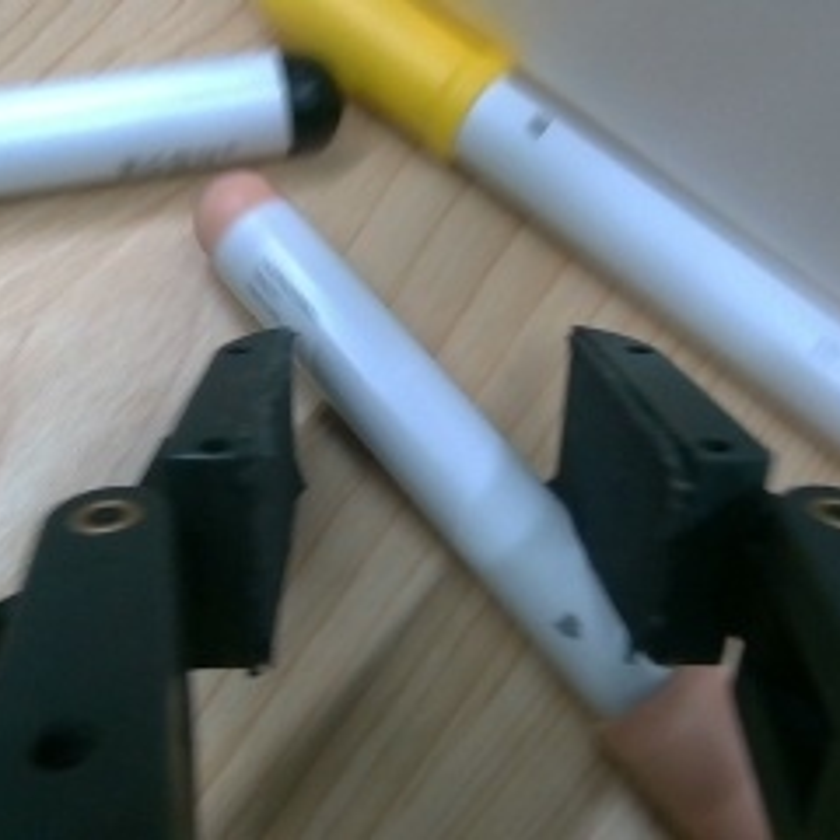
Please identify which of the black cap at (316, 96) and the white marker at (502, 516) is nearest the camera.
The white marker is in front.
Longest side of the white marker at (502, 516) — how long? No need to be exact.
Around 9cm, longest side.
